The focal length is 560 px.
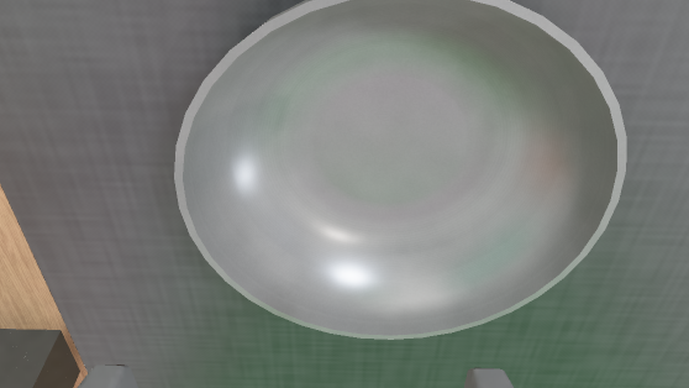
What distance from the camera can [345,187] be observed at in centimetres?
25.3

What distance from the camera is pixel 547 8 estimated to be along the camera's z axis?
0.674 ft

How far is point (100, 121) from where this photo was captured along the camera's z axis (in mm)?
238

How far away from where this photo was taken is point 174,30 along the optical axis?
21.2 centimetres

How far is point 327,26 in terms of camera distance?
0.638ft

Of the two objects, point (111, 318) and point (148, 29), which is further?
point (111, 318)

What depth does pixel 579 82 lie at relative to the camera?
0.19 m

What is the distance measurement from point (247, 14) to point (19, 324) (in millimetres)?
1857

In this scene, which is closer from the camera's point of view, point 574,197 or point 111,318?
point 574,197

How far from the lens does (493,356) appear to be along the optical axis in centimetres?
33.8

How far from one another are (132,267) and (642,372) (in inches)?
12.08

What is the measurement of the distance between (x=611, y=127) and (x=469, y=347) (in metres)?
0.18

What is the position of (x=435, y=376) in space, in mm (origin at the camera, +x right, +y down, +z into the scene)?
(57, 114, 352)

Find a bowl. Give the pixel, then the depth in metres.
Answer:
(400, 160), 0.244 metres

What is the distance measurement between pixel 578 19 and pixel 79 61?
0.626 feet

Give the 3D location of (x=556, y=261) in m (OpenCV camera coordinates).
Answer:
(0.088, 0.028, 0.234)

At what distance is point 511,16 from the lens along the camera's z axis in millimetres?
176
